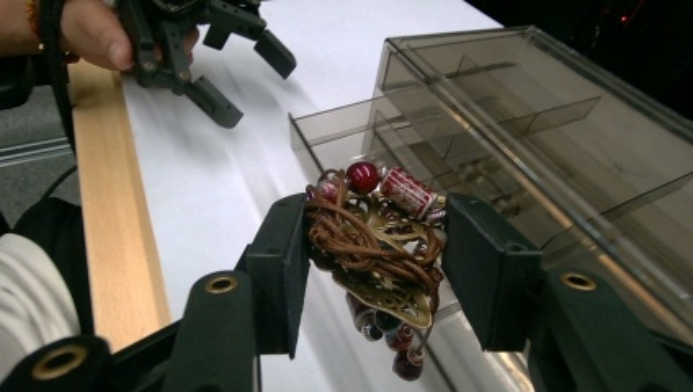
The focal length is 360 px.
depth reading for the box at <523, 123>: 21.7 cm
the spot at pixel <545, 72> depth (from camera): 27.1 cm
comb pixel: Comb not visible
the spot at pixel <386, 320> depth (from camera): 8.6 cm
